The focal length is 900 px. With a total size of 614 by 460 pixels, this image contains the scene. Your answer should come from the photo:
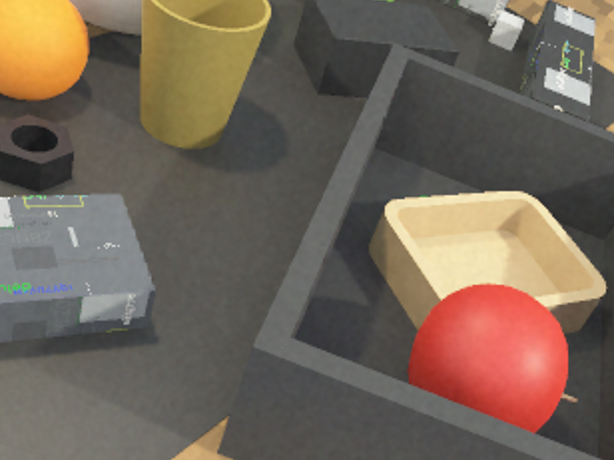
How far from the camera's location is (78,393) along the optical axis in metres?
0.418

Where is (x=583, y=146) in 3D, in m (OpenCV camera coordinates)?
(0.182, -0.055, 0.590)

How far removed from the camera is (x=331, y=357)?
0.372m

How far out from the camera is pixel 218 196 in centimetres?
55.3

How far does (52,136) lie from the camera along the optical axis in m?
0.526

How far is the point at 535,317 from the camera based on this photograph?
0.413m

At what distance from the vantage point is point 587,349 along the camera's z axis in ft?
1.746

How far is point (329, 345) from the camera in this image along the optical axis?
0.479 meters

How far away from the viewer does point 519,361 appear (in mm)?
399

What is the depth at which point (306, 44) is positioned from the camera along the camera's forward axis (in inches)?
27.26
